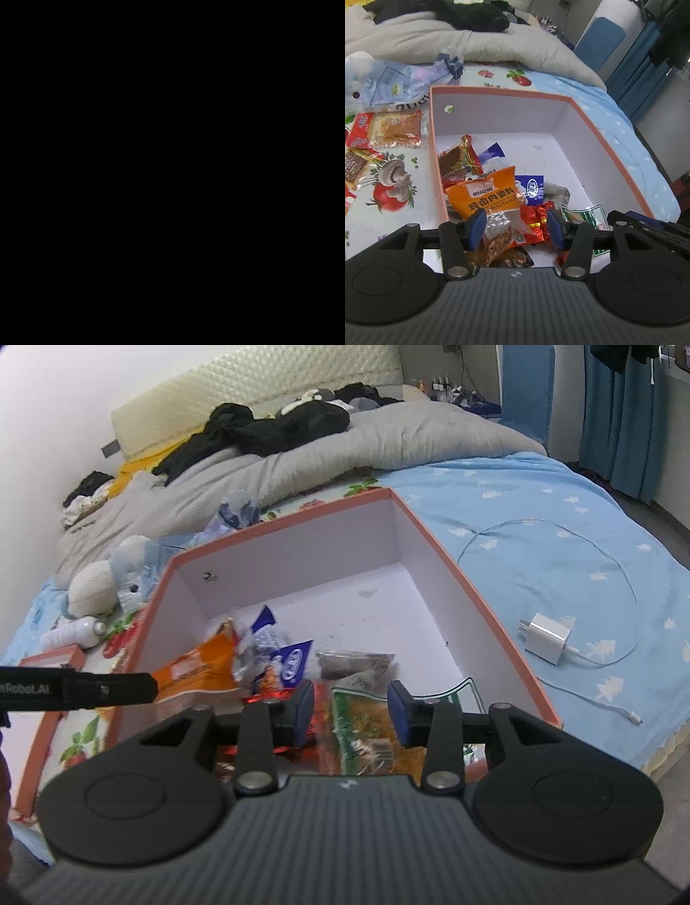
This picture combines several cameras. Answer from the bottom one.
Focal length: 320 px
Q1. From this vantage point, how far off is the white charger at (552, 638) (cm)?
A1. 26.4

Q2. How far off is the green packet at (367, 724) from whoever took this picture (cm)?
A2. 23.9

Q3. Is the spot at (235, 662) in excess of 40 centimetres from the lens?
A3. No.

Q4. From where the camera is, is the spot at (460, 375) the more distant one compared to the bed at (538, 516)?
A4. Yes.

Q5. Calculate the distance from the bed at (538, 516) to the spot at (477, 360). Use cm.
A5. 154.8

